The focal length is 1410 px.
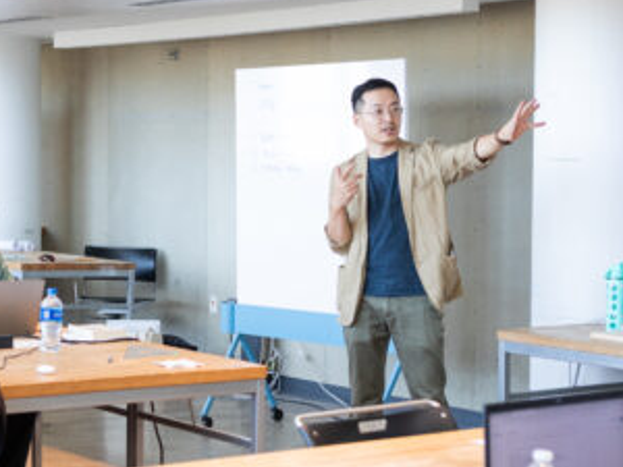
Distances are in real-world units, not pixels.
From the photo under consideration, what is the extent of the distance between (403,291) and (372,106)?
802 millimetres

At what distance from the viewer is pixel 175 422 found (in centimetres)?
509

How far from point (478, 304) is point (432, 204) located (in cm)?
187

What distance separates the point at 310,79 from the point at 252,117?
52 centimetres

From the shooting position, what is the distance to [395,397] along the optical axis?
824 cm

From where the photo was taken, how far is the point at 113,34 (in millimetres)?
9439

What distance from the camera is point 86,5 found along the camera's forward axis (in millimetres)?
7703

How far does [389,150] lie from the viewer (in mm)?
6165

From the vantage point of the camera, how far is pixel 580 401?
8.78 ft

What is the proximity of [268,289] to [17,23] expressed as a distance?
8.94 ft

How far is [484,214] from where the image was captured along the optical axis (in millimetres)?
7748

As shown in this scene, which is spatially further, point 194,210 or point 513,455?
point 194,210

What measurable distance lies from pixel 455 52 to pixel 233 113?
214 cm

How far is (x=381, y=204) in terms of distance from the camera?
20.1 ft

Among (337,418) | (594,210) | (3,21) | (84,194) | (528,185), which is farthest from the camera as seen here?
(84,194)

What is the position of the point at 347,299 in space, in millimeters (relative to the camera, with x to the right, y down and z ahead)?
(156, 287, 6107)

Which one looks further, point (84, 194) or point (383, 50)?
point (84, 194)

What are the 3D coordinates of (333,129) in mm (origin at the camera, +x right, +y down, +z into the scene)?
(112, -542, 7420)

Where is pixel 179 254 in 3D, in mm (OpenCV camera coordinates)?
(-955, 150, 10176)

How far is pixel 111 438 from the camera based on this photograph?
24.6ft

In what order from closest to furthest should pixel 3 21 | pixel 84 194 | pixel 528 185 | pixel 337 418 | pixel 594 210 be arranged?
pixel 337 418 < pixel 594 210 < pixel 528 185 < pixel 3 21 < pixel 84 194

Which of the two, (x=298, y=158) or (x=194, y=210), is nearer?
(x=298, y=158)

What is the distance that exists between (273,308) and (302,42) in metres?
1.94
